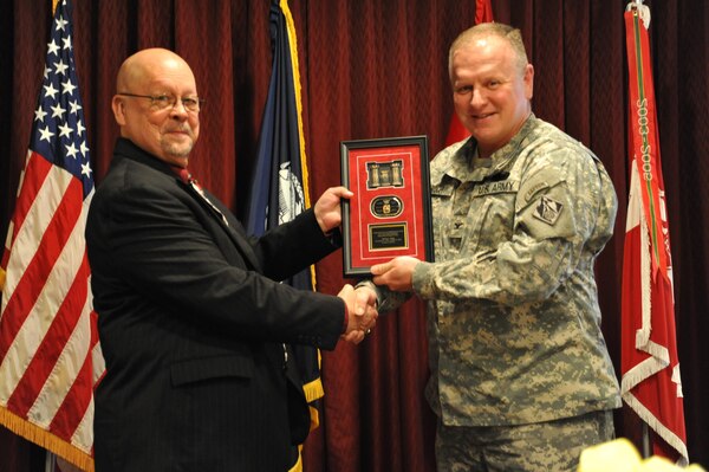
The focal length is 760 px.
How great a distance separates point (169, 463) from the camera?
212cm

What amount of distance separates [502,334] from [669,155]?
7.51 feet

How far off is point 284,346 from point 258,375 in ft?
0.93

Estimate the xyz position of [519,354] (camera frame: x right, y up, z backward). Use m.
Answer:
(0.51, -0.36, -2.34)

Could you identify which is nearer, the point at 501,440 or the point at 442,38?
the point at 501,440

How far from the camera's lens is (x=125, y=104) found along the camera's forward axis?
2461 mm

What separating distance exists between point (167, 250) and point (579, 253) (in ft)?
4.03

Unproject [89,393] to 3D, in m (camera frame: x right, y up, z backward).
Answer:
(-1.13, -0.67, -3.22)

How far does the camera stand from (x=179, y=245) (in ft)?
7.20

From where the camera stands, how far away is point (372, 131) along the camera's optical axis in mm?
3936

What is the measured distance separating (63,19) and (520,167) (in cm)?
220

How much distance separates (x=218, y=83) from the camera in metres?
3.75

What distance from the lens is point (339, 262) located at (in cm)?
384

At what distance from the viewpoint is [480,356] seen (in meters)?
2.38

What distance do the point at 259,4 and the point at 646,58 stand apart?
1.88 m

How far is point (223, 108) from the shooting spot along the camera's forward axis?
3.70 meters

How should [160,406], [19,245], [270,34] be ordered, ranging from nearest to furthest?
1. [160,406]
2. [19,245]
3. [270,34]

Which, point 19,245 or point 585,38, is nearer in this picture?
point 19,245

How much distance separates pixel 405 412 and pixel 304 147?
1442mm

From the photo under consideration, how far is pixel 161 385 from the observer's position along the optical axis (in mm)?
2135

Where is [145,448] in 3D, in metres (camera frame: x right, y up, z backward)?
(-0.58, -0.59, -2.12)

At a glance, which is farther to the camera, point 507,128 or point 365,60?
point 365,60

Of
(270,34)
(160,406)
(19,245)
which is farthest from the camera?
(270,34)
